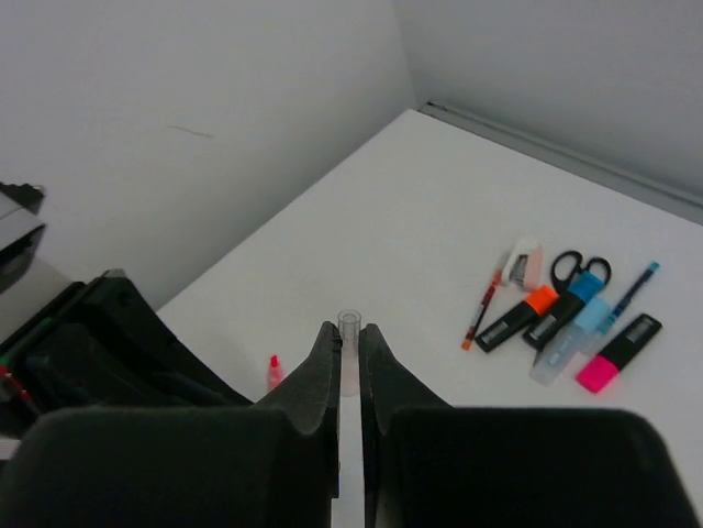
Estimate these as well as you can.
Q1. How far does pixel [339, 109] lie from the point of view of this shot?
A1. 0.83 m

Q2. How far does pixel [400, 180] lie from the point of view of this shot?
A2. 0.70 m

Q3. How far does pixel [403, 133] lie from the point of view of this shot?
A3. 0.78 m

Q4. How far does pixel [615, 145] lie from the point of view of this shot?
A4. 0.61 m

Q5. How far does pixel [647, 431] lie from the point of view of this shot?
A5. 0.03 m

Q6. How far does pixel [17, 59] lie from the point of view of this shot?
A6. 0.52 m

